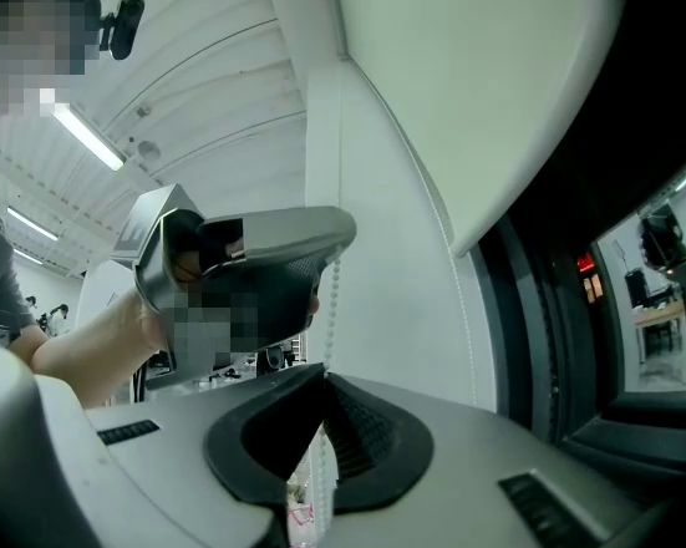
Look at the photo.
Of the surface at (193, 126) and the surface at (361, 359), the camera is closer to the surface at (361, 359).
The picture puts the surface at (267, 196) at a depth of 173 cm.
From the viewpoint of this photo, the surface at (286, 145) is 134 cm away.
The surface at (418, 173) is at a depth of 30 cm.
